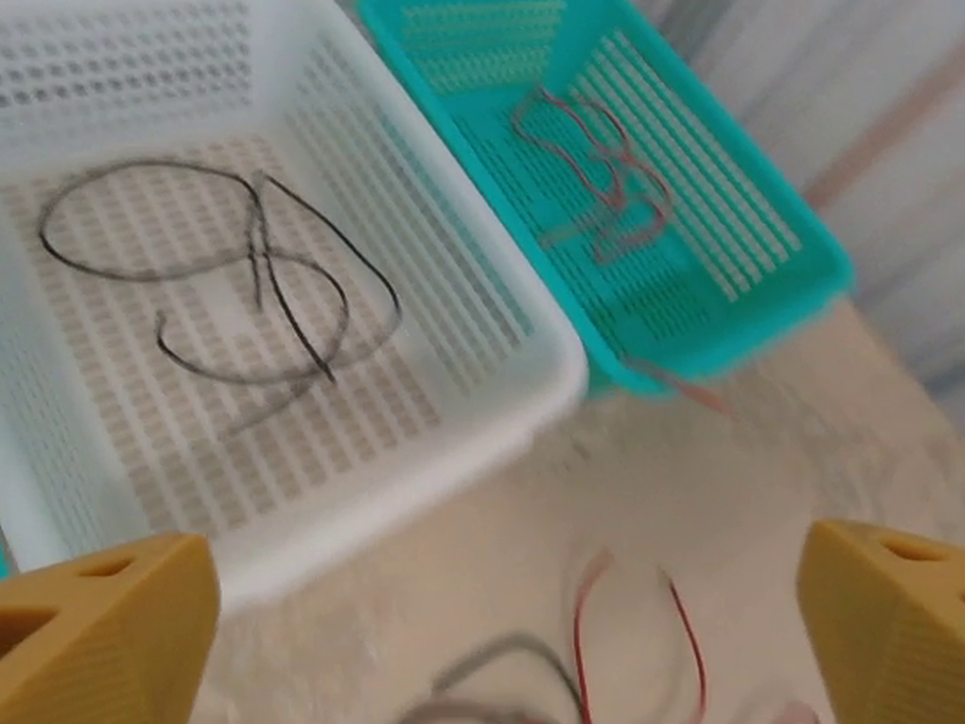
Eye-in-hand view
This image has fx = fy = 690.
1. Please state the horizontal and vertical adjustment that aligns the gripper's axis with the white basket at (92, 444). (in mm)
Left 208 mm, then down 145 mm
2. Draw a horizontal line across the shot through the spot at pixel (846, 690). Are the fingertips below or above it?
Above
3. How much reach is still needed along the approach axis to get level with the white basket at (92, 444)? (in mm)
Roughly 210 mm
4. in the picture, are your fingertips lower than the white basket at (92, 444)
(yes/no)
Yes
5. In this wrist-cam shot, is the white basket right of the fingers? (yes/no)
No
